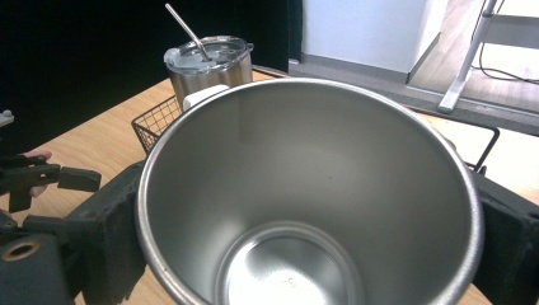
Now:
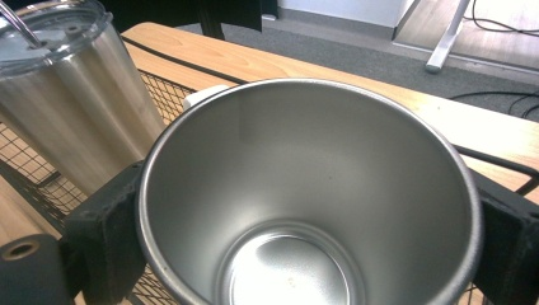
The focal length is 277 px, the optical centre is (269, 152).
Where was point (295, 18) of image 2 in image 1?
[317, 62]
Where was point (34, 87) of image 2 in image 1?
[212, 80]
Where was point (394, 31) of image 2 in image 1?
[408, 76]
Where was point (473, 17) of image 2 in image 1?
[481, 66]
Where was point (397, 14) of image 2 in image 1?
[410, 62]
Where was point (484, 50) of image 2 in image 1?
[493, 95]
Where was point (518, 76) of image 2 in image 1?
[526, 120]
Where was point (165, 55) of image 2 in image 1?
hidden
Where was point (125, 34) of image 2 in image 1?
hidden
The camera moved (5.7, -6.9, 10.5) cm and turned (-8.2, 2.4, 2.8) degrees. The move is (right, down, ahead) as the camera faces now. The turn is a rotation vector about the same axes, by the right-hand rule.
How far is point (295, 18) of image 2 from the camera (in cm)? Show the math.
In image 1: (317, 62)
Lens distortion: small
With the camera's turn undone = (317, 62) rotated by (8.2, -2.4, -2.8) degrees = (302, 14)
Disparity in x = 302 - 295 = 7 px, too small to triangulate
Estimated depth ≈ 184.7 cm
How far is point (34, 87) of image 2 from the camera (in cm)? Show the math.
In image 1: (212, 80)
Lens distortion: small
With the camera's turn undone = (212, 80) rotated by (8.2, -2.4, -2.8) degrees = (192, 38)
Disparity in x = 192 - 34 = 158 px
Pixels from centre = 192 - 269 = -77 px
Depth = (focal length · move right - pixels from centre · move ahead) / disparity = (277 · 5.7 - (-77) · 10.5) / 158 = (1578.9 - (-808.5)) / 158 = 2387.4 / 158 = 15.1 cm
